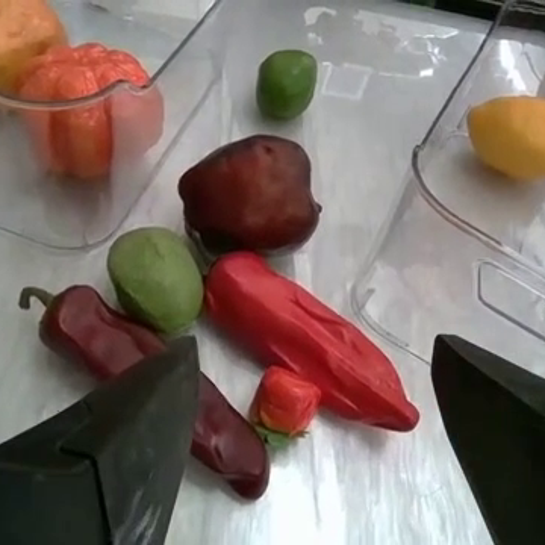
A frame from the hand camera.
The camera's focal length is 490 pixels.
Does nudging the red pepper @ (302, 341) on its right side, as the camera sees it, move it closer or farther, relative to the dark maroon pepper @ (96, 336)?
closer
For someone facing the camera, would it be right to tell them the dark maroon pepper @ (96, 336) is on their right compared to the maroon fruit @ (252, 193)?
yes
